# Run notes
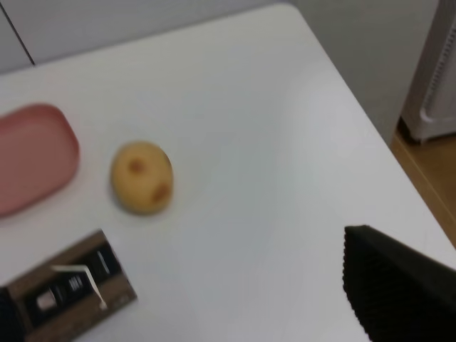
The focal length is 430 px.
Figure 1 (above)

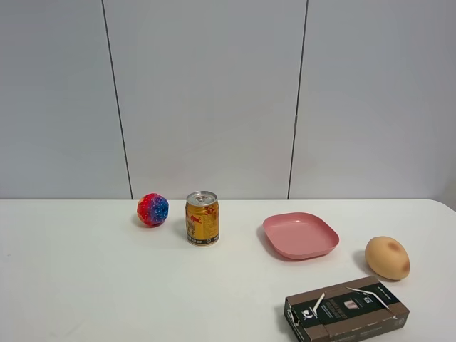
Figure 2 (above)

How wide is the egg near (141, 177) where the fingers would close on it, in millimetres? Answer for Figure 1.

My estimate is 58 mm.

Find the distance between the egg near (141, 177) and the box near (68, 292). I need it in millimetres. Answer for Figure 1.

The distance is about 112 mm.

